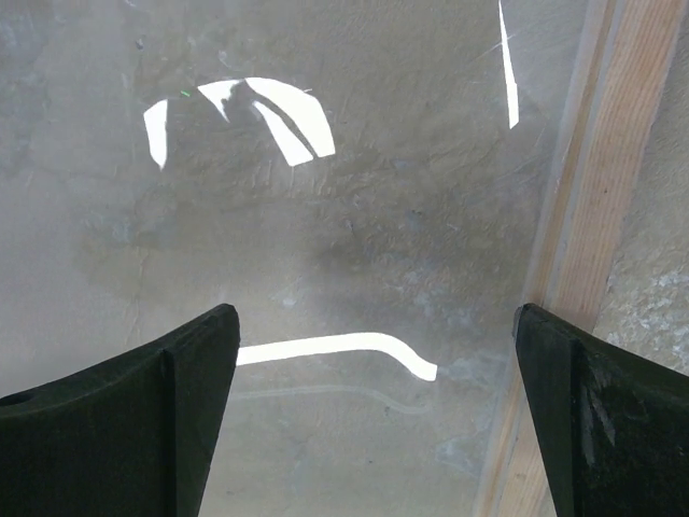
pixel 648,387 distance to camera (centimetres): 7.7
spatial distance pixel 480,381 to pixel 461,379 (centimetres): 0.7
pixel 556,459 or pixel 183,37 in front: pixel 556,459
